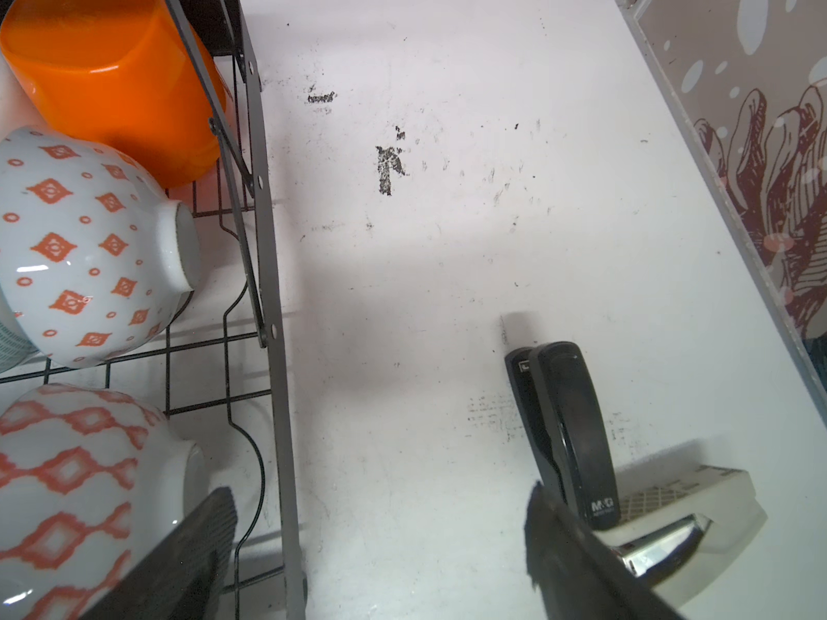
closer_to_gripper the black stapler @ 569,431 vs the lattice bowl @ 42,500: The lattice bowl
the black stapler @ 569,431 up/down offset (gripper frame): Down by 6.2 cm
